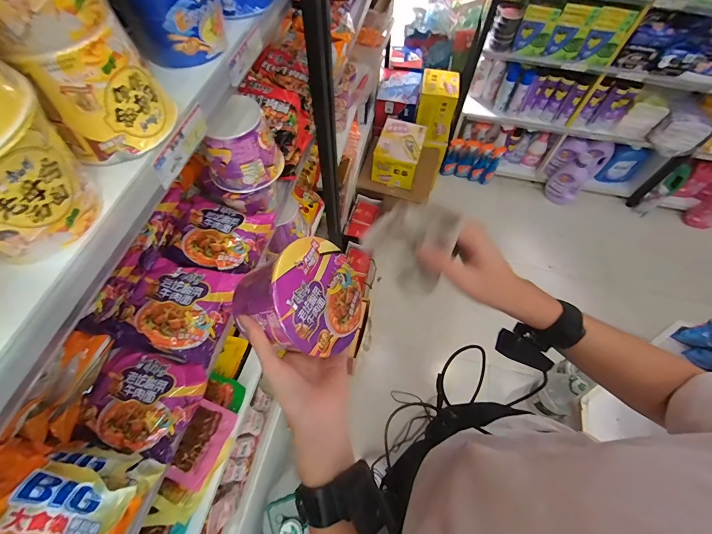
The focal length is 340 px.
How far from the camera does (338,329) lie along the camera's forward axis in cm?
39.2

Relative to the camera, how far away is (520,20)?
1.41 meters

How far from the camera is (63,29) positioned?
0.897ft

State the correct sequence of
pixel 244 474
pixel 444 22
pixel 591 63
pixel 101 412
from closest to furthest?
1. pixel 101 412
2. pixel 244 474
3. pixel 591 63
4. pixel 444 22

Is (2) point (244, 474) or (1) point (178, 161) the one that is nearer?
(1) point (178, 161)

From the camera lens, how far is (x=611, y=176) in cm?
191.5

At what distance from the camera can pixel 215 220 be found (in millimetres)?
602

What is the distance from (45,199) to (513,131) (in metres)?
2.01

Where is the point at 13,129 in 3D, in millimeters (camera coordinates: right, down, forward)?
(-238, -95, 236)

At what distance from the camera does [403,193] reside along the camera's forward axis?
5.451 feet

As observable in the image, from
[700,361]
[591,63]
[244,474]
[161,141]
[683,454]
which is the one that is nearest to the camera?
[683,454]

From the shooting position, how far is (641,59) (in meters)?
1.35

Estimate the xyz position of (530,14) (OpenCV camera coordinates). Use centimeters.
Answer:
(71.0, -103.1, 138.5)

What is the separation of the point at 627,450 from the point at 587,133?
1858mm

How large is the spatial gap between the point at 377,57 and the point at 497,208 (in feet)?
3.53

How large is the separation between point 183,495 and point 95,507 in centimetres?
38.4

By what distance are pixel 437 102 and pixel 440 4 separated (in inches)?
26.96

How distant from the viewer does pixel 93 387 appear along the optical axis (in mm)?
515

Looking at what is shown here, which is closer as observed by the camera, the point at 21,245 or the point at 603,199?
the point at 21,245

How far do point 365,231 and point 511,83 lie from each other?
102.4 centimetres

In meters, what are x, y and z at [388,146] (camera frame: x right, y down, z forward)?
(0.153, -0.561, 1.576)

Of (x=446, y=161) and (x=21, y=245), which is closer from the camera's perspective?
(x=21, y=245)

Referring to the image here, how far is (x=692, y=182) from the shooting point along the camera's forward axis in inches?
69.48
